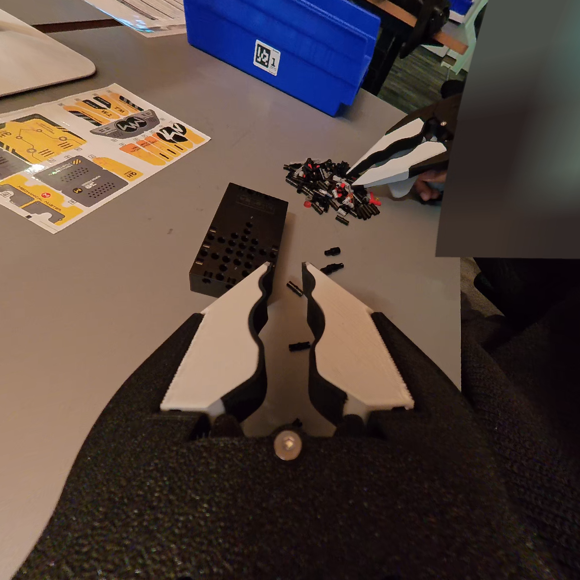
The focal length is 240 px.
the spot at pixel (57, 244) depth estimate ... 17 centimetres
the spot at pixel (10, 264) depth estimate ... 16 centimetres
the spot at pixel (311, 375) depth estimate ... 8 centimetres
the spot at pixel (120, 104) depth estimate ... 27 centimetres
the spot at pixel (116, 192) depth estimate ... 21 centimetres
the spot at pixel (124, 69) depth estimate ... 31 centimetres
